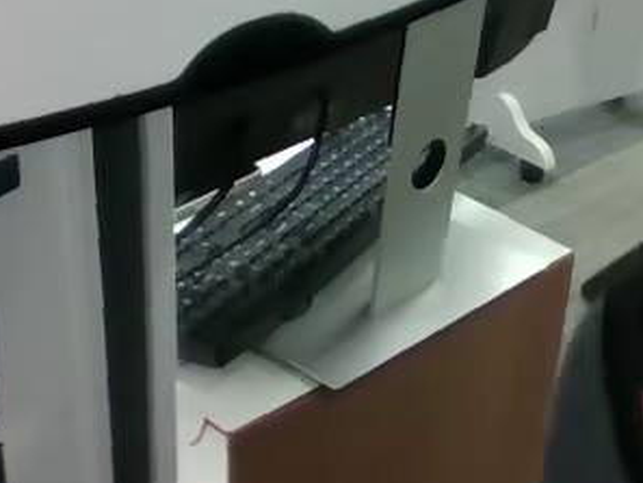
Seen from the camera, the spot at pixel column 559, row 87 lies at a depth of 90.3 in.
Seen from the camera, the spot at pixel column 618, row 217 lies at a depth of 83.4 in.
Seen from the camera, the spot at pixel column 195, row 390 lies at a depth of 34.7 in.
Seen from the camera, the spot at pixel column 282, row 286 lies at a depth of 36.4 in.
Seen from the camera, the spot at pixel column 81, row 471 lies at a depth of 19.3 in.
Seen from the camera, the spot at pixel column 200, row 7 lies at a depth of 9.7 in.
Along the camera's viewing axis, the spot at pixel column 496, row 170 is 87.6 in out.
